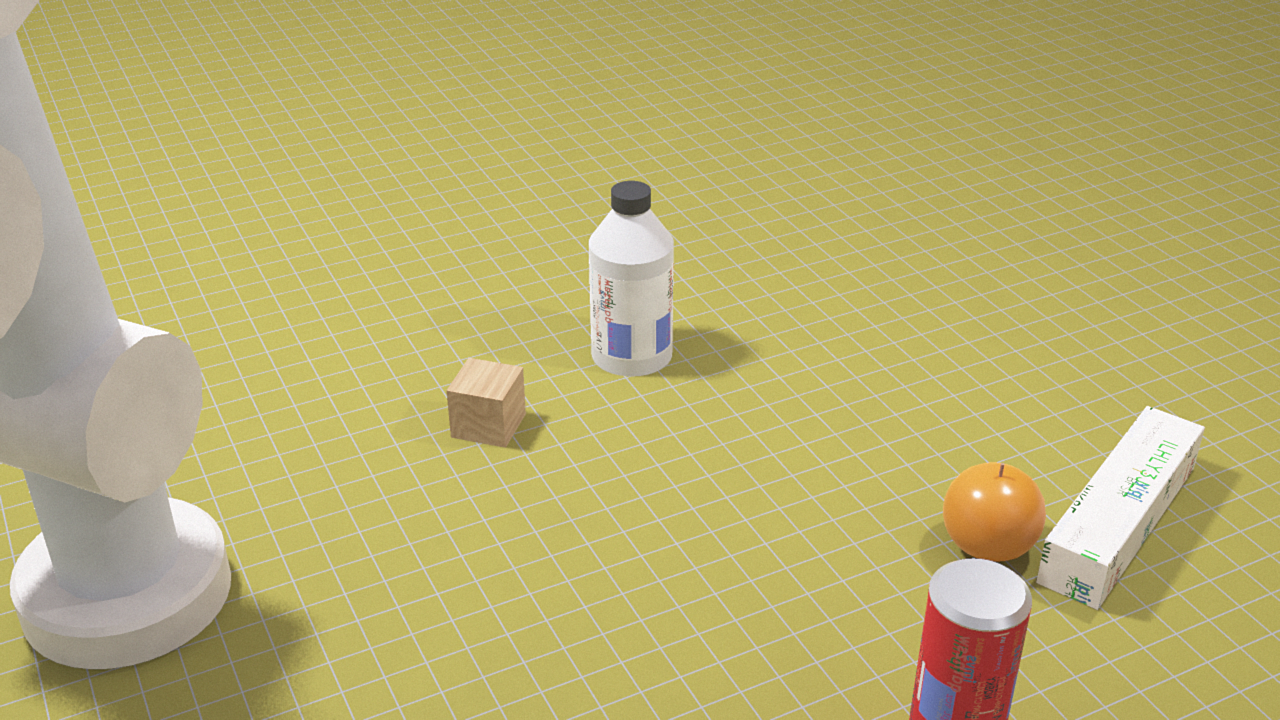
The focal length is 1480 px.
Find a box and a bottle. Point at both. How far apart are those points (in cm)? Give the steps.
Box: pixel (1119, 507), depth ≈ 96.7 cm
Bottle: pixel (631, 285), depth ≈ 110.8 cm
Offset across the image ≈ 35.5 cm
Depth offset = 110.8 - 96.7 = 14.1 cm
Total distance = √(offset across the image² + depth offset²) = √(35.5² + 14.1²) = 38.2 cm
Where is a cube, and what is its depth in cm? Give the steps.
Location: (486, 402)
Edges: (479, 442), (492, 362)
Size in pixels = √((492 - 479)² + (442 - 362)²) = 81 px
True size ≈ 6.0 cm
Depth = focal length × true size / size in pixels = 1480 × 6.0 / 81 = 109.6 cm
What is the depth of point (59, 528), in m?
0.874
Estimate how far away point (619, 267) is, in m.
1.101
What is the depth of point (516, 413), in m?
1.095
